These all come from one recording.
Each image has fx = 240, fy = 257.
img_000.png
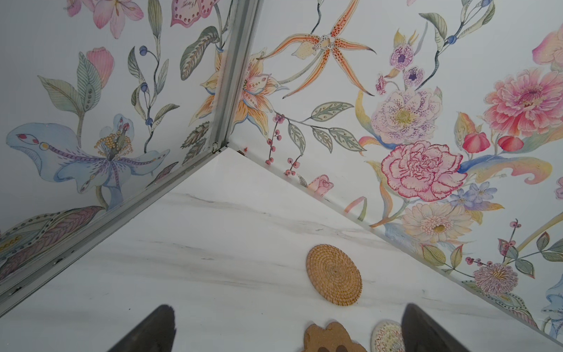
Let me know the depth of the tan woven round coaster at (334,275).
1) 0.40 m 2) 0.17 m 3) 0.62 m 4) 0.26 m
1)
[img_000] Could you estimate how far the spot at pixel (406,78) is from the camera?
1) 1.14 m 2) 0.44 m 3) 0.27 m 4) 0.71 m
2)
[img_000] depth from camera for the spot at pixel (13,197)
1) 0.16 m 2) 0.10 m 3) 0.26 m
3)
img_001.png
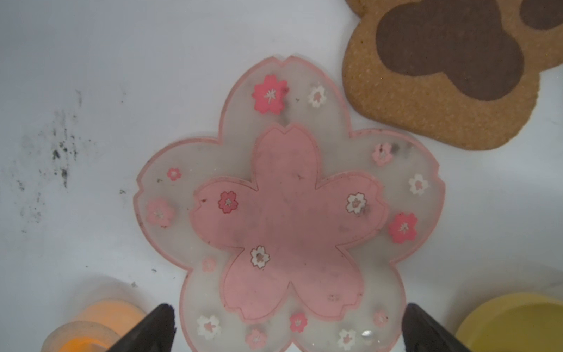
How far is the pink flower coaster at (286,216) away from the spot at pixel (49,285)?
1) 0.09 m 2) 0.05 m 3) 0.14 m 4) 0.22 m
3)
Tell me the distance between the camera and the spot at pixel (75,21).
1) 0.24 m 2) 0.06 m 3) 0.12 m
3)
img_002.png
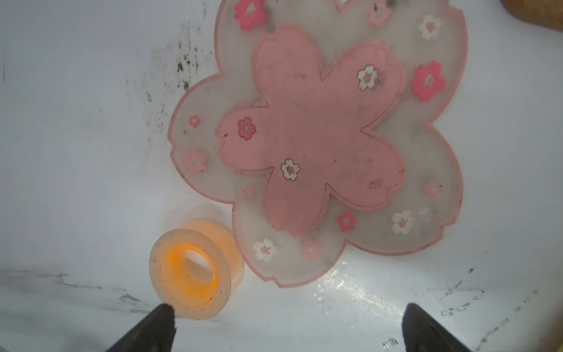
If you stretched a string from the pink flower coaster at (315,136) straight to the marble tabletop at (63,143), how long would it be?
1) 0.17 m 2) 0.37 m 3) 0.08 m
1)
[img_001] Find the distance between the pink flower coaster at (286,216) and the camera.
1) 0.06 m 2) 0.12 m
2)
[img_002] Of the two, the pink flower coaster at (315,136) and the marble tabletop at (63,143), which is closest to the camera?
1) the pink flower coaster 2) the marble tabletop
1)
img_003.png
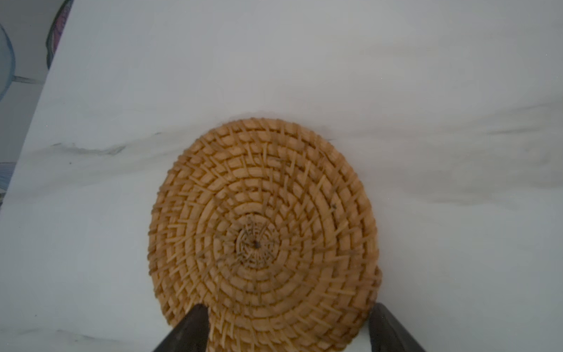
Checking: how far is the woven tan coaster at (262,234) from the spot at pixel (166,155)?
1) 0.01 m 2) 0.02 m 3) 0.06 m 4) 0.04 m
3)
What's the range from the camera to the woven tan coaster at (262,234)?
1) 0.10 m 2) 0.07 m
1)
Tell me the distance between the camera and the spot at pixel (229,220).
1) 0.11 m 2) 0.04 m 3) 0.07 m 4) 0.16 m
1)
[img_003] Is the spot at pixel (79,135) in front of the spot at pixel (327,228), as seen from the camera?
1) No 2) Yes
1)
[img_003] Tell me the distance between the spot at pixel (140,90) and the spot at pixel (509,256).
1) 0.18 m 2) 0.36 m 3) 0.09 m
1)
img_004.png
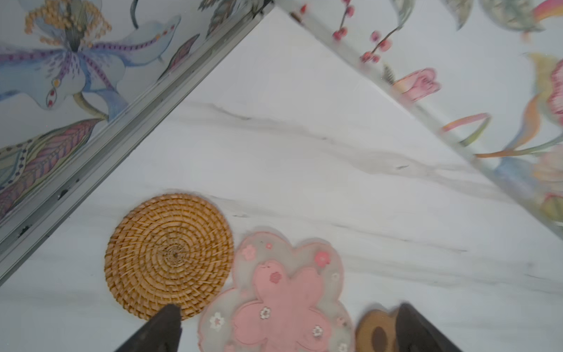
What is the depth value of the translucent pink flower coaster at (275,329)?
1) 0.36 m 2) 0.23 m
2)
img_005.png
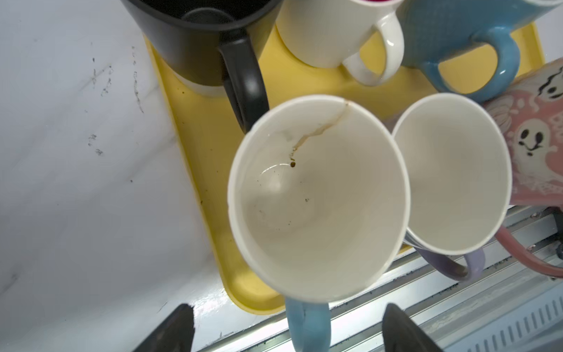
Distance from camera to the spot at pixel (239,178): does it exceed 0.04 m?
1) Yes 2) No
1)
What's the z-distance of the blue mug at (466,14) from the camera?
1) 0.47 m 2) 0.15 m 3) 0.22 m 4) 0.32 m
2)
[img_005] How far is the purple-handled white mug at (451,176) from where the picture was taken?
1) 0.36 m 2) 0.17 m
2)
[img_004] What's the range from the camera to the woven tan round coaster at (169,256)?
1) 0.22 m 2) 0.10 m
1)
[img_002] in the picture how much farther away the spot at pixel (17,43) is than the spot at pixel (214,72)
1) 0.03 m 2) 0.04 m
1)
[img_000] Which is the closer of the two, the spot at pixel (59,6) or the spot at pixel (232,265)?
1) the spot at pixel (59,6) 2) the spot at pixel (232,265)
1)
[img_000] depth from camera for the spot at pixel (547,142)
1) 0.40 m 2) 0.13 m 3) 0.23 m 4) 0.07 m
1)
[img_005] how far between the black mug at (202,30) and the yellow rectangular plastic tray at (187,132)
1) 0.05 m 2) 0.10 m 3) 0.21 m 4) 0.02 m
2)
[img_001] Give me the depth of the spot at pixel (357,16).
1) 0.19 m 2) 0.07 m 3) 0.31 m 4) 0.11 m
4)
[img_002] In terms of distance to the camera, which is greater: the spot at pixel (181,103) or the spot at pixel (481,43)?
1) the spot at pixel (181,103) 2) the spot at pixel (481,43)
1)
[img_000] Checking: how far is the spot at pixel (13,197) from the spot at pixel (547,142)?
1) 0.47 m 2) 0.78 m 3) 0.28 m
2)
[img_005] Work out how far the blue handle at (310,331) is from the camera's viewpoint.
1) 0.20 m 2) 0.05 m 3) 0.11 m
3)
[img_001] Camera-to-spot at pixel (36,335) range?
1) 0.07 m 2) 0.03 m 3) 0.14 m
3)
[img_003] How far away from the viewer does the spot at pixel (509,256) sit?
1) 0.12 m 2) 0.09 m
2)
